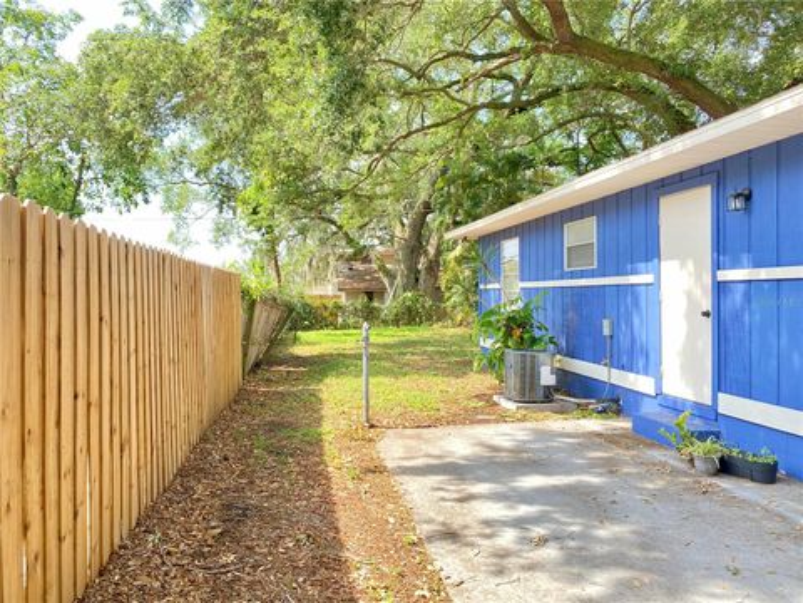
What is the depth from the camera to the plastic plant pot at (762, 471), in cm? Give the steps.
Opposite edges: (749, 472), (777, 472)
Real size across the view: about 21.8 cm
Size in pixels = 777 - 749 = 28 px
Focal length: about 640 px
Depth = focal length * real size / size in pixels = 640 * 21.8 / 28 = 498.3 cm
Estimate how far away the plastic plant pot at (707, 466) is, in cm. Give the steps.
Opposite edges: (693, 465), (719, 465)
Real size across the view: about 21.7 cm
Size in pixels = 719 - 693 = 26 px
Depth = focal length * real size / size in pixels = 640 * 21.7 / 26 = 534.2 cm
